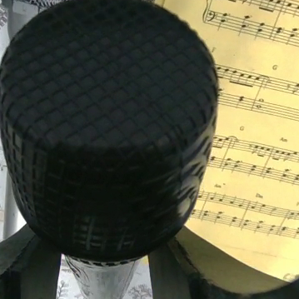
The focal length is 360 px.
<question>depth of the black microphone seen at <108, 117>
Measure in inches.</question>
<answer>2.8 inches</answer>
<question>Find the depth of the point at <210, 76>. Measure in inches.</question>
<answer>3.1 inches</answer>
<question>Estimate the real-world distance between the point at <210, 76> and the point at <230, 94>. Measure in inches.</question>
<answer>5.9 inches</answer>
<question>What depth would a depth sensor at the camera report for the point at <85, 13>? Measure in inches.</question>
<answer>3.3 inches</answer>
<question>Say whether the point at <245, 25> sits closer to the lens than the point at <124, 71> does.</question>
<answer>no</answer>
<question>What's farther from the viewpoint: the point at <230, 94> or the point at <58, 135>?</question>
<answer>the point at <230, 94></answer>
